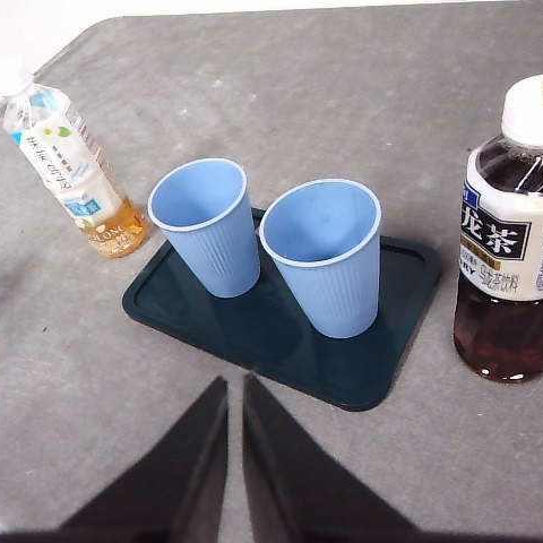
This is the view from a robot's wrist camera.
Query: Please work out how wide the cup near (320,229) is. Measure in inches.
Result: Approx. 3.0 inches
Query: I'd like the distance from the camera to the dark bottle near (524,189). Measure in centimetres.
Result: Approx. 23.4 centimetres
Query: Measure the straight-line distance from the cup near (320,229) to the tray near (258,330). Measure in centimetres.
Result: Approx. 10.3 centimetres
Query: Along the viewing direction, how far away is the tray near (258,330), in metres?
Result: Approx. 0.436 metres
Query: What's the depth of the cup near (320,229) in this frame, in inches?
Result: Approx. 15.7 inches
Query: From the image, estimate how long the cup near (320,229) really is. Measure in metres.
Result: Approx. 0.116 metres
